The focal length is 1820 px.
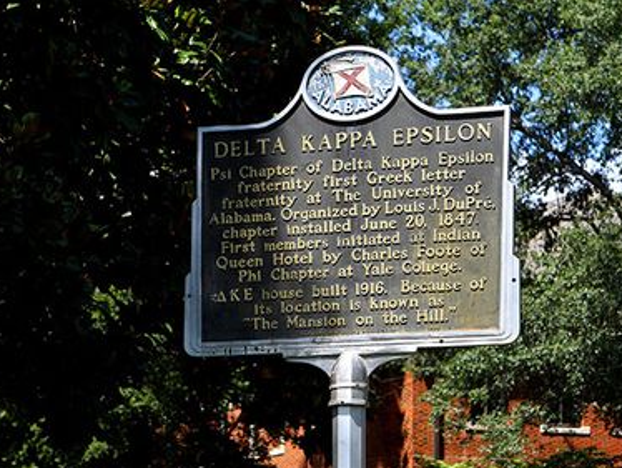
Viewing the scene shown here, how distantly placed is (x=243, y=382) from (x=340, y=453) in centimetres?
1588

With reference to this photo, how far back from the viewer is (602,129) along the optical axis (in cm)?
2990

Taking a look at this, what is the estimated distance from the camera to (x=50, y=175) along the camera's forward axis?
52.2 ft

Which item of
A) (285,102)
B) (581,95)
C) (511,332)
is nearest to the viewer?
(511,332)

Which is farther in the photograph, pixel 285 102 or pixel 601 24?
pixel 601 24

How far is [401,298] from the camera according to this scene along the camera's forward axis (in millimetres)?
11225

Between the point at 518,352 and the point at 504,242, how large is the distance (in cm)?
1912

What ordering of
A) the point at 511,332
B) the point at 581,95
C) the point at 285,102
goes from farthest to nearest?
the point at 581,95, the point at 285,102, the point at 511,332

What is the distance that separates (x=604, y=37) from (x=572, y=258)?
12.0ft

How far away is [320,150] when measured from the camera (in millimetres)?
11651

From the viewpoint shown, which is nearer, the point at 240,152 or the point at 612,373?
the point at 240,152

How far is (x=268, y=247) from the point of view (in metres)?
11.6

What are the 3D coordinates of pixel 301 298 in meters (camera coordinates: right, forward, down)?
(-0.06, 11.45, 0.41)

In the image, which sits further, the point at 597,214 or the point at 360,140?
the point at 597,214

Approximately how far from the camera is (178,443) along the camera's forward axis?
112 ft

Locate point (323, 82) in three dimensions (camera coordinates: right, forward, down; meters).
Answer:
(0.08, 11.80, -0.98)

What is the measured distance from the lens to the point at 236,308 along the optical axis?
11.6 meters

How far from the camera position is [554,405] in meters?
31.4

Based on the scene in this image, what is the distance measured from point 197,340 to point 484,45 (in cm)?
1993

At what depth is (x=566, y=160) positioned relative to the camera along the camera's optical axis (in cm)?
3081

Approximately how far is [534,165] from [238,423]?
26.7ft

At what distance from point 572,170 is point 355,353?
20380mm

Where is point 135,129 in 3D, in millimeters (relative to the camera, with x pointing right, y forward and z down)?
(-1558, 16156, -930)
